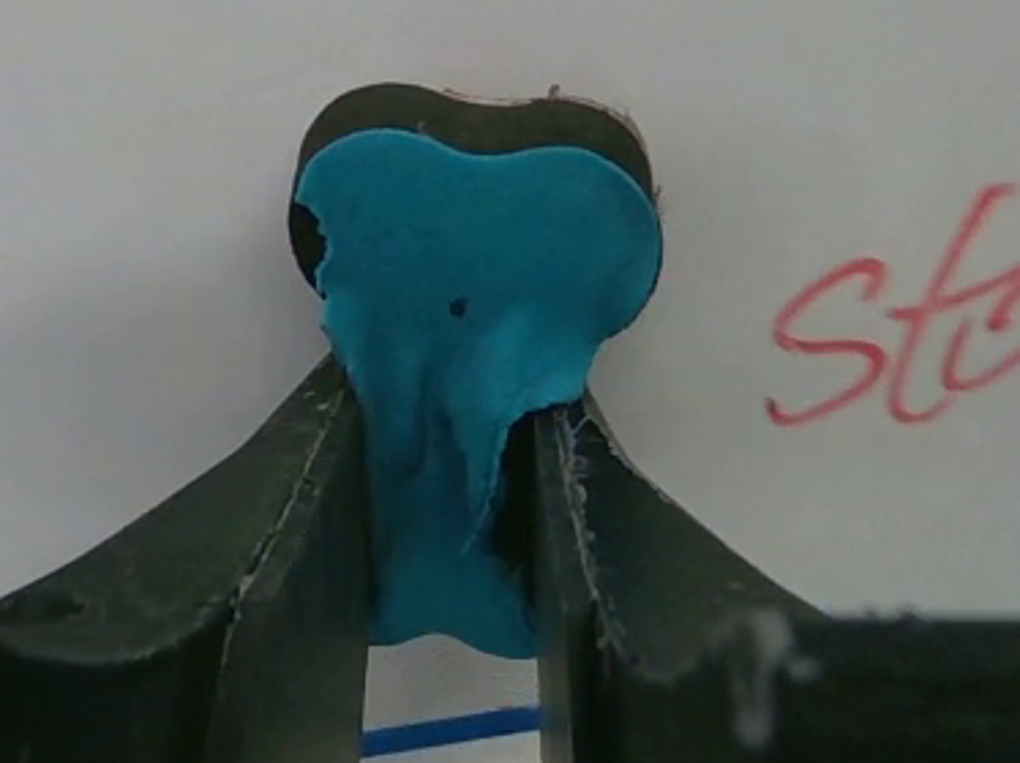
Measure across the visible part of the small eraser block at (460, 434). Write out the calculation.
Real size ≈ 5.8 cm
Edges: (446, 632), (486, 102)
Size in the image = √((486 − 446)² + (632 − 102)²) = 532 px
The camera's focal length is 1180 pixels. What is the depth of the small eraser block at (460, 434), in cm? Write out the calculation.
Depth = focal length × real size ÷ size in the image = 1180 × 5.8 ÷ 532 = 12.9 cm
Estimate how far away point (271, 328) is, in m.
0.15
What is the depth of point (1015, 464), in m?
0.17
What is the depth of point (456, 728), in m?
0.21
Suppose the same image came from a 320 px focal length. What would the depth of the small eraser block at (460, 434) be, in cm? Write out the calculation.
Depth = focal length × real size ÷ size in the image = 320 × 5.8 ÷ 532 = 3.5 cm
